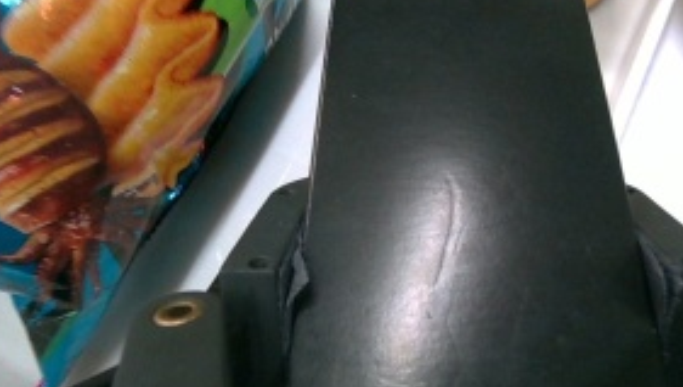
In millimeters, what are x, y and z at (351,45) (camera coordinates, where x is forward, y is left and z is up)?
(107, -2, 30)

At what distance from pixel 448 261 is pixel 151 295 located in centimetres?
12.9

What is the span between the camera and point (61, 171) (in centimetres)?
13.3

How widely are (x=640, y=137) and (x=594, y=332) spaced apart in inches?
5.82

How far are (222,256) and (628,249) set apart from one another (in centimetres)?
13.6

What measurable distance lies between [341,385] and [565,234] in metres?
0.041

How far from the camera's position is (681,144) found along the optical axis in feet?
0.616

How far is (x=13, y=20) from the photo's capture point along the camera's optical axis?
122 millimetres

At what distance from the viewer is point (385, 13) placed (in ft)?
0.370

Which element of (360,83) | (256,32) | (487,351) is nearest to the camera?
(487,351)

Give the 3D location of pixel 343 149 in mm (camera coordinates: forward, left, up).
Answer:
(93, -1, 8)

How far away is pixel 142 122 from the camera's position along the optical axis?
145 millimetres

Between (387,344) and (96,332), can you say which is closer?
(387,344)

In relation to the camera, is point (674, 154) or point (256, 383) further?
point (674, 154)

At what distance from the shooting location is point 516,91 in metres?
0.094

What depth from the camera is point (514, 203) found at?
84 millimetres

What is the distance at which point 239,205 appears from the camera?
0.630 ft

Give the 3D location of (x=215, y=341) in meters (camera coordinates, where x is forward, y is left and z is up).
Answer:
(0.066, 0.015, -0.018)

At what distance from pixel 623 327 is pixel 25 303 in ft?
0.508

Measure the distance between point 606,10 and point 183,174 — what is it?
0.604 feet

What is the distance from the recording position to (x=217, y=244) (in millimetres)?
186

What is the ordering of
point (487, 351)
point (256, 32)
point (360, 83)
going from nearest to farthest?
point (487, 351) → point (360, 83) → point (256, 32)

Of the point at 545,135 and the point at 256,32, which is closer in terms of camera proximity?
the point at 545,135
